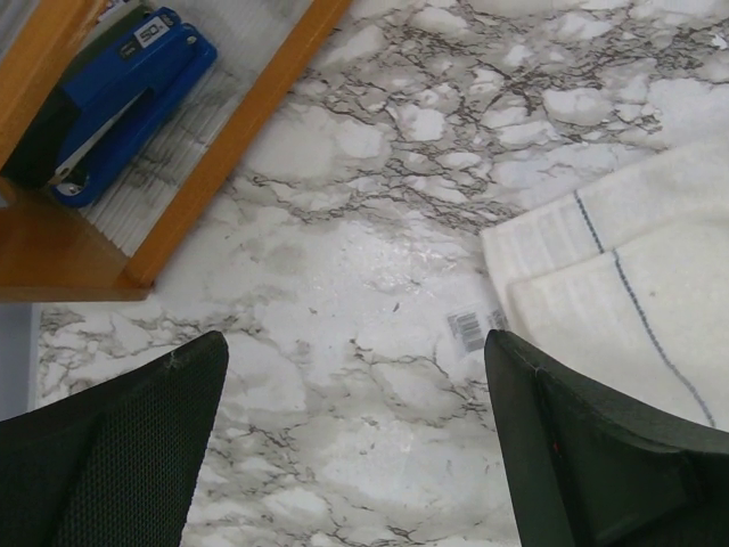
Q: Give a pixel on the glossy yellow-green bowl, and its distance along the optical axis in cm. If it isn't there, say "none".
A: none
Q: Length of the straight line joining the spot at (404, 424) and the spot at (439, 80) (cm)?
A: 21.8
Q: Can you see a blue stapler?
A: yes
